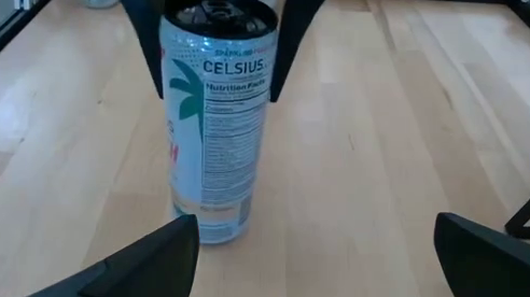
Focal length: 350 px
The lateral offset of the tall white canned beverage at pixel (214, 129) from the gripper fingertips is 5 cm left.
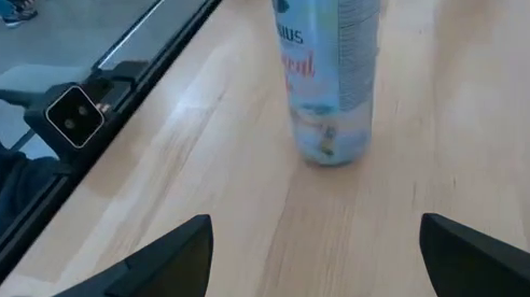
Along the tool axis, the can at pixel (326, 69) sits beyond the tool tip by 10 cm.
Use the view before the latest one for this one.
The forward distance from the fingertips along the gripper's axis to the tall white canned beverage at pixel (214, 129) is 9 cm.
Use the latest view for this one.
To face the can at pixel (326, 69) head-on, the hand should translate 1 cm right and 4 cm up.
